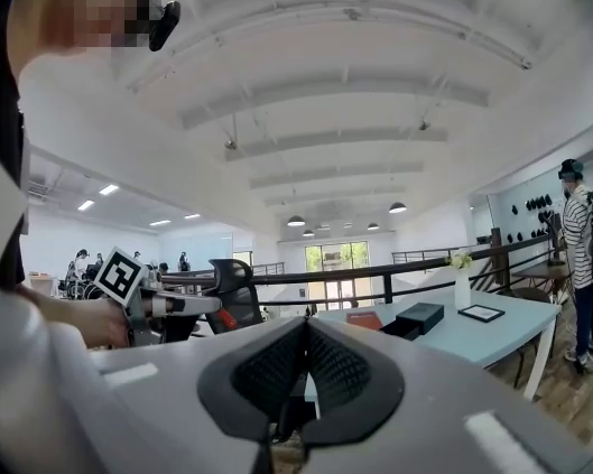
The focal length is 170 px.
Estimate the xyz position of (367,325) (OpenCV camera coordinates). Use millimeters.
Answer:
(337, 432, 722)

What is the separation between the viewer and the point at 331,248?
6.775 m

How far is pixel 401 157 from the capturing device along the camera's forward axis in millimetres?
4157

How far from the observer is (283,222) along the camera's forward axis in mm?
7230

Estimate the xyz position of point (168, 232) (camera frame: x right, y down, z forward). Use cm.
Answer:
(-514.4, -16.6, 595.5)

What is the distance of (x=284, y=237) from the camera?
700.2 centimetres

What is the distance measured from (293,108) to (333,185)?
132.26 inches

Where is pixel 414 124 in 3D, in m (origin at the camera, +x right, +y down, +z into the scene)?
(2.637, -2.561, 2.885)

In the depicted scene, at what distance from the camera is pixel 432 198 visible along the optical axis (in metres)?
4.205

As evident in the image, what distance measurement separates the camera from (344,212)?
22.128ft

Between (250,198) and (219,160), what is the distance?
1859mm

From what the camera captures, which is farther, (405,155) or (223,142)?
(405,155)

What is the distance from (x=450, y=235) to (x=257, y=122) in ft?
18.229

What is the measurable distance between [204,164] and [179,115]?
1.283m

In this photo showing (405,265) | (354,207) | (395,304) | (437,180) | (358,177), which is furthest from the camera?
(354,207)

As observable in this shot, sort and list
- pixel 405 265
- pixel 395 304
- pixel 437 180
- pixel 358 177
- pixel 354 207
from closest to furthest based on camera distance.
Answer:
pixel 395 304
pixel 405 265
pixel 437 180
pixel 358 177
pixel 354 207

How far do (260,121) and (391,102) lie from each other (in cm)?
259.3

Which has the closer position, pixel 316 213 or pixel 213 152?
pixel 213 152

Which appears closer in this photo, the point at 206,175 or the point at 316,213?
the point at 206,175

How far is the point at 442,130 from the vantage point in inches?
110.82

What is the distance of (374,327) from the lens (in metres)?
0.681

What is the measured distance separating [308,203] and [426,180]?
14.302 ft

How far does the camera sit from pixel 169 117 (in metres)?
2.213
